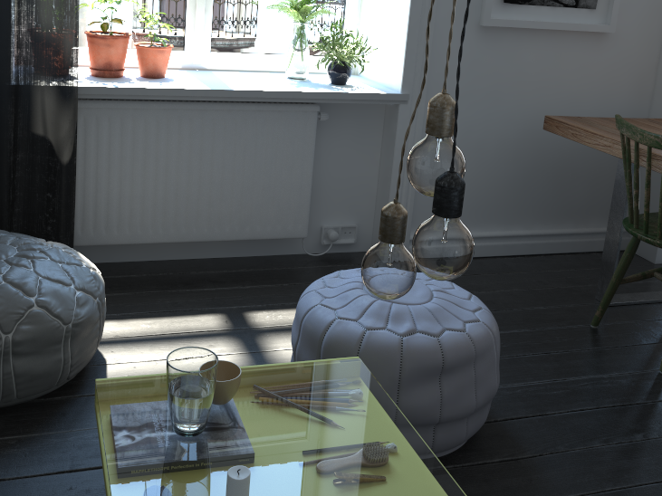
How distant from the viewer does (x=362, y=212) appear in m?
3.66

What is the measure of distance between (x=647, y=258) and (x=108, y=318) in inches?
102

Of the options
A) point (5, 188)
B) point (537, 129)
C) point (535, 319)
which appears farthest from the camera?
point (537, 129)

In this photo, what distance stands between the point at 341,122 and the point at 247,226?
2.01ft

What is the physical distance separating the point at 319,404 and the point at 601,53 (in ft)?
23.9

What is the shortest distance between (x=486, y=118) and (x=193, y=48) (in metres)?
1.36

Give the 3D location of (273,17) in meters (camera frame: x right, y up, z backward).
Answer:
(-0.26, 1.06, -3.57)

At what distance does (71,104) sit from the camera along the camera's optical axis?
2773mm

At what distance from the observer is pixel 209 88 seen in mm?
3084

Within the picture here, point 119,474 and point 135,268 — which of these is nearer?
point 135,268

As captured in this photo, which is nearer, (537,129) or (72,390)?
(72,390)

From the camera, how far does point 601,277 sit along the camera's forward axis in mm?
3425

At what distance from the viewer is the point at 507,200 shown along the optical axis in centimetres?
378

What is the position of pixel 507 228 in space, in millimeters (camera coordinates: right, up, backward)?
(830, 97, -3834)

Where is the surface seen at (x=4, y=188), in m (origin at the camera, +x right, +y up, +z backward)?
(-1.17, 0.21, -2.80)

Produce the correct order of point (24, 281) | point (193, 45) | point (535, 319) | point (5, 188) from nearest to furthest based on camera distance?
point (24, 281) < point (5, 188) < point (535, 319) < point (193, 45)

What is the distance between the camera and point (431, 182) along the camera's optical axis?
0.99m

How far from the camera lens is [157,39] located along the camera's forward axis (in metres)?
3.15

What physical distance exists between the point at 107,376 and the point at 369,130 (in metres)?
1.62

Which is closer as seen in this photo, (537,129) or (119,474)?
(537,129)

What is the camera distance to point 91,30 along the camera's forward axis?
3143 millimetres

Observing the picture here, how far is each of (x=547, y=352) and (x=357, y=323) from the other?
1.04 meters

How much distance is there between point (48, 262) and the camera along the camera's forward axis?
2363 millimetres
